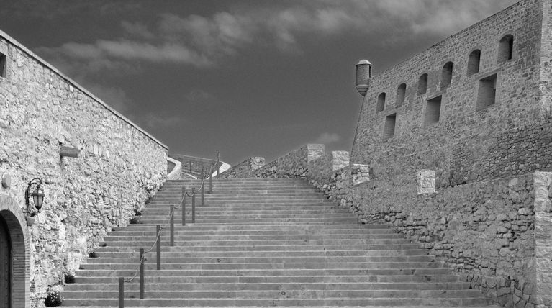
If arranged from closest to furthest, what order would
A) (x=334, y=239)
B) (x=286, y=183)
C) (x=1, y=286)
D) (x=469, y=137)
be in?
(x=1, y=286), (x=334, y=239), (x=286, y=183), (x=469, y=137)

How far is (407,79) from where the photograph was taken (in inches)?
1178

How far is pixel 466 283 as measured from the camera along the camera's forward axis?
10.9 meters

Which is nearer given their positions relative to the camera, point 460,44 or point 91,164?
point 91,164

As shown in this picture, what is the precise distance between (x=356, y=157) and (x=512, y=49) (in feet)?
37.7

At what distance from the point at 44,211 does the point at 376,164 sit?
874 inches

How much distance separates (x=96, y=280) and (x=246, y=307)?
300cm

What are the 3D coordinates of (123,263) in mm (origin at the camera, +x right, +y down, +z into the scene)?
(-2908, 2079, 11974)

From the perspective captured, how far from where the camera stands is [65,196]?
36.6 ft

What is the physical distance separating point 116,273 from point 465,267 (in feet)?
20.6

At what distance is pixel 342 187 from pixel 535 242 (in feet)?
21.8

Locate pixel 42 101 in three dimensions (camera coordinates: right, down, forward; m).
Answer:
(-3.90, -0.87, 10.53)

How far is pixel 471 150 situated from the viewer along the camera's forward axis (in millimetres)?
22663

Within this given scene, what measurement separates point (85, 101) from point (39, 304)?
4148 millimetres

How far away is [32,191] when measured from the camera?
9746 mm

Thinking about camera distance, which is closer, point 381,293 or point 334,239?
point 381,293

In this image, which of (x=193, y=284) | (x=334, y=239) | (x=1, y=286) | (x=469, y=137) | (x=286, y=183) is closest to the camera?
(x=1, y=286)

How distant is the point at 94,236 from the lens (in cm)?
1247

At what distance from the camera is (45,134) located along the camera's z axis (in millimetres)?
10543

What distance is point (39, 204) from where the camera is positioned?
974 cm

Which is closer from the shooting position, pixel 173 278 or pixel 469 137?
pixel 173 278

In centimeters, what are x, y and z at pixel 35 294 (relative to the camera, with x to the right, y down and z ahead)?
(-382, 224, 996)

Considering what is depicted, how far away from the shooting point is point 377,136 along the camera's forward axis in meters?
31.7
